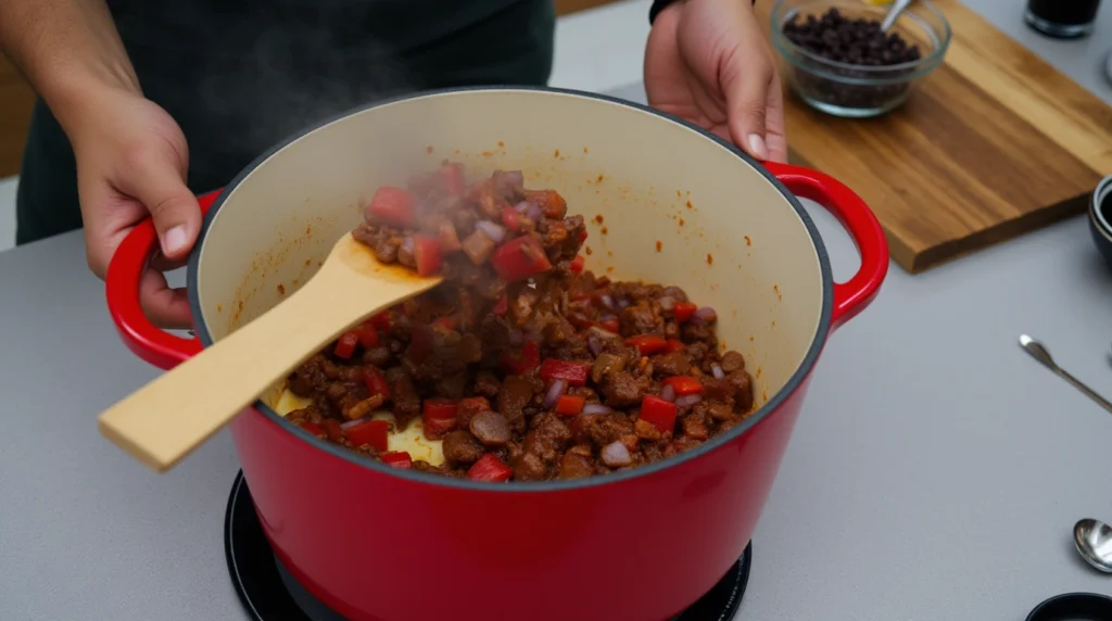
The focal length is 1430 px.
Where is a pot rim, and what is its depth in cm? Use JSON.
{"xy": [572, 482], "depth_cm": 55.2}
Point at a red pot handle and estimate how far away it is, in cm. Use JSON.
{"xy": [129, 299], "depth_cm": 62.0}
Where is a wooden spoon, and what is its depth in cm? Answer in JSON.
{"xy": [256, 356], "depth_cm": 58.0}
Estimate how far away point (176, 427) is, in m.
0.543
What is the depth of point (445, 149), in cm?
77.8
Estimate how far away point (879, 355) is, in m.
0.854
